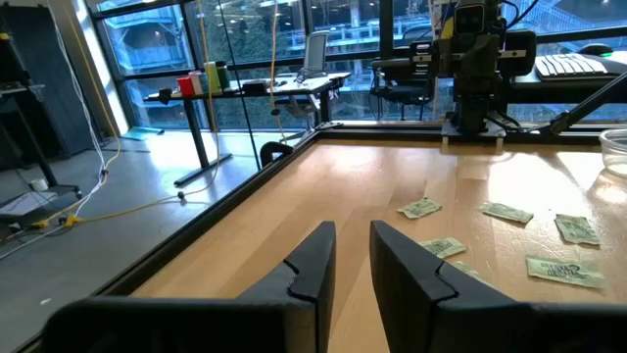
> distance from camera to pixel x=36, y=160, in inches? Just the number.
91.8
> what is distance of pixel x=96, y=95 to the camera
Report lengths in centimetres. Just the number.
343.4
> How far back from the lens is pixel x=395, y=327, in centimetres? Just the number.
7.9
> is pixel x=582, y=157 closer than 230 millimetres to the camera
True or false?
False
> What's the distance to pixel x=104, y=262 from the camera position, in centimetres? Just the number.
160.9
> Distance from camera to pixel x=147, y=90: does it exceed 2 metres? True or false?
True
